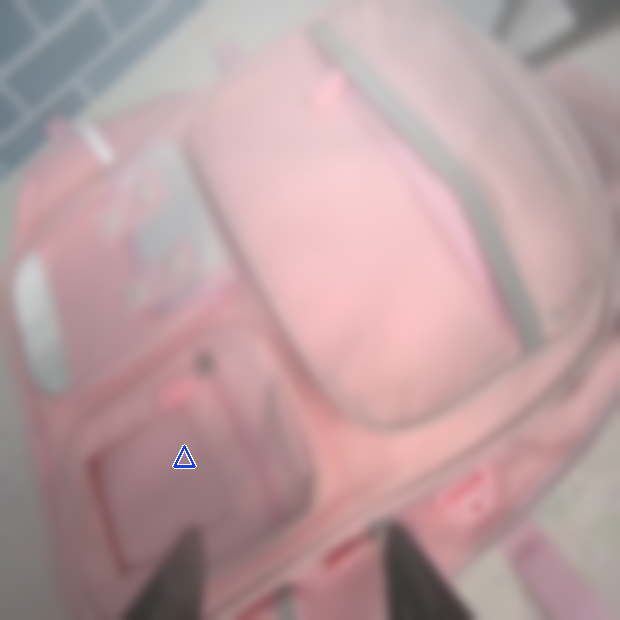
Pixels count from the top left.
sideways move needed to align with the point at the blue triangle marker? left 58 millimetres
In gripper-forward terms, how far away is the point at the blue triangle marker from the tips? 86 millimetres
